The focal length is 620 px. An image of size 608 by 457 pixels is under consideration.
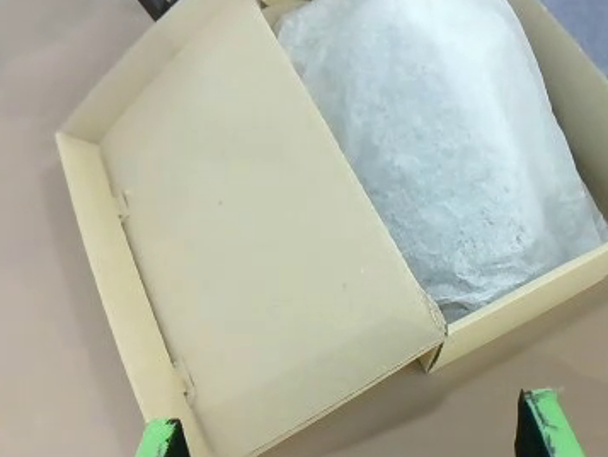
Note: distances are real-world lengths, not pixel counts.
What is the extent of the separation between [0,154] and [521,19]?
519 millimetres

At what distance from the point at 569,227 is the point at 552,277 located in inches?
4.66

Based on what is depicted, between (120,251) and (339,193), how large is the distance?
0.211 m

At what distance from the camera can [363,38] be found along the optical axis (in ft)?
1.570

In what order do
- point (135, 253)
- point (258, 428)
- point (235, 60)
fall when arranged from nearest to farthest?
point (258, 428) < point (235, 60) < point (135, 253)

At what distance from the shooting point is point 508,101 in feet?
1.356

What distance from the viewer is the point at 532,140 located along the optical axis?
0.418m

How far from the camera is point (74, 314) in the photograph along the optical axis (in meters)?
0.503

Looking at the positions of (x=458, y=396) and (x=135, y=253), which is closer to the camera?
(x=458, y=396)

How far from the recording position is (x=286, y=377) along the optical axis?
16.15 inches

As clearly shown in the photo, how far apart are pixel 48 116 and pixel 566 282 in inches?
20.22

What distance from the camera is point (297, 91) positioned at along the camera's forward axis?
43.0cm

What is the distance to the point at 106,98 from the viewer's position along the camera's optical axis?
1.724ft

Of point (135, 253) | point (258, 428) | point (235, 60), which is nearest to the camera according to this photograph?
point (258, 428)

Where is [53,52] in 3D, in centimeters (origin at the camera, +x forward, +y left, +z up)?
(63.9, 28.5, 19.8)

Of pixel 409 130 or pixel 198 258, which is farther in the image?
pixel 198 258

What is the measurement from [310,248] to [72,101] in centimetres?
34.8

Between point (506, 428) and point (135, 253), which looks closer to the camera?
point (506, 428)

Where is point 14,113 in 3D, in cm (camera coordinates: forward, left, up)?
(60.7, 31.3, 12.4)

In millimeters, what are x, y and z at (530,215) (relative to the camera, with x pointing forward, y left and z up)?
(415, -159, 10)

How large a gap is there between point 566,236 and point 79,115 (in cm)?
42.8

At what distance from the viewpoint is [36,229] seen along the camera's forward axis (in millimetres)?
542

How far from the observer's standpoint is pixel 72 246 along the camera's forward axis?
531 mm
